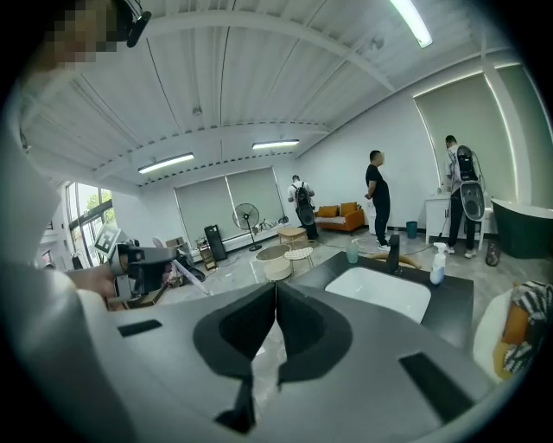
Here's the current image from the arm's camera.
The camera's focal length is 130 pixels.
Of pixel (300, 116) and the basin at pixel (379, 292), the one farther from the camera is pixel (300, 116).
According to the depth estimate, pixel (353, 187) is 2.9 meters from the camera.
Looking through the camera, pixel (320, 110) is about 2.1 meters away.
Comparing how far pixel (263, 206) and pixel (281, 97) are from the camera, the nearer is pixel (281, 97).
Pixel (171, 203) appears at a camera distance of 3.3 meters.
